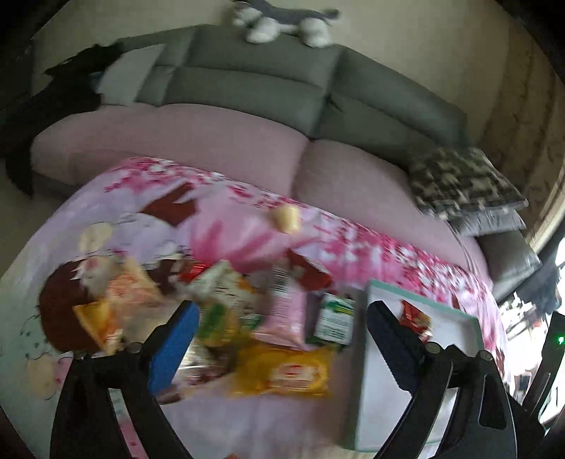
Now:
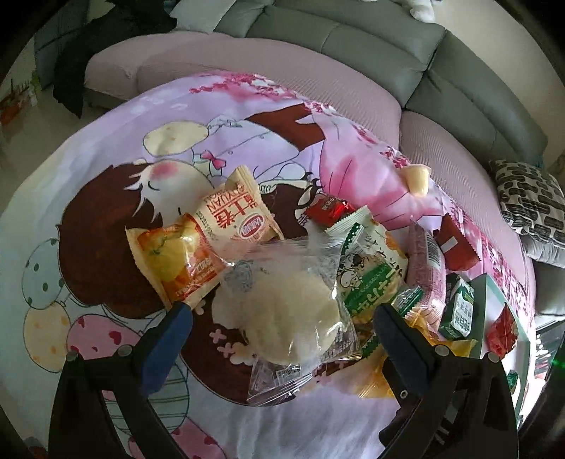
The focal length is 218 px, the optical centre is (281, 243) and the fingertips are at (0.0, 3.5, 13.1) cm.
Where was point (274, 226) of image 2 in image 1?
[151, 291]
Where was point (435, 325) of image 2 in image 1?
[295, 341]
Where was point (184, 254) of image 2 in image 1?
[102, 316]
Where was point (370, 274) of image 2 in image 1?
[212, 312]
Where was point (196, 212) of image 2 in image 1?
[105, 291]
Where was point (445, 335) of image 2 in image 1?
[322, 347]
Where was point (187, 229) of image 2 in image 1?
[102, 302]
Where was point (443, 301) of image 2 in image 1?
[295, 320]
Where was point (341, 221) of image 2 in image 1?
[199, 278]
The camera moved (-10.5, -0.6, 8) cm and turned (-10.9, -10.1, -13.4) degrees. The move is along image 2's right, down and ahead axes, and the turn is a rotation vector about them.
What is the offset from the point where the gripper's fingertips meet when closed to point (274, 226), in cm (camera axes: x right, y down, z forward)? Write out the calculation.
In image 1: (151, 291)
Lens distortion: too large to triangulate
Estimated depth ≈ 14.6 cm
Right of the camera = (x - centre x) × depth / focal length = (274 - 281) × 14.6 / 218 = -0.5 cm
Down from the camera = (y - centre y) × depth / focal length = (226 - 243) × 14.6 / 218 = -1.1 cm
Offset = (right, down, depth) - fingertips = (-0.5, -1.1, 14.6) - (0.0, 3.5, 13.1) = (-0.5, -4.6, 1.5) cm
Would the fingertips close on that exact spot? no
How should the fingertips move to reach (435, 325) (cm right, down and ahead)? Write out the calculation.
In image 1: (295, 341)
Lens distortion: too large to triangulate
Estimated depth ≈ 14.8 cm
Right of the camera ≈ 13.8 cm
Down from the camera ≈ 7.4 cm
Offset = (right, down, depth) - fingertips = (13.8, 7.4, 14.8) - (0.0, 3.5, 13.1) = (13.8, 3.9, 1.7) cm
Would the fingertips close on that exact spot? no
